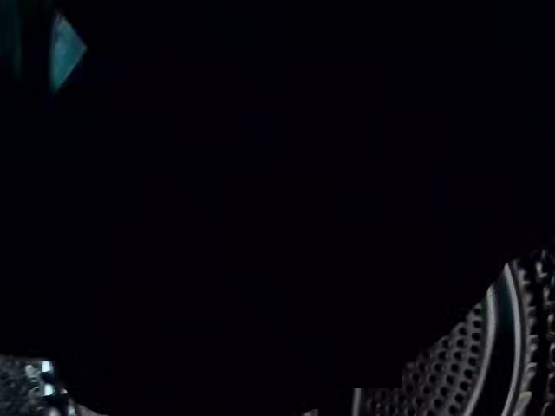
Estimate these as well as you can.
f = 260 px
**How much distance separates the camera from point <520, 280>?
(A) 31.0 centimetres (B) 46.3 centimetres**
A

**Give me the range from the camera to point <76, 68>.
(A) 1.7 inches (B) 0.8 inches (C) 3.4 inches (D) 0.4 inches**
C

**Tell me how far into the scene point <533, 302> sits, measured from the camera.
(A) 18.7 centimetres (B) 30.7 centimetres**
B

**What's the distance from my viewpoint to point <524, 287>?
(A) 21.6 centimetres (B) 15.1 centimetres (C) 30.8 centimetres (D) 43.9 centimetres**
C

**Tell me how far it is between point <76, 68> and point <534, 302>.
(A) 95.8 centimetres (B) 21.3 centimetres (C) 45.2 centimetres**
C

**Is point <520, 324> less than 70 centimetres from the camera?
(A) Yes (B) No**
A

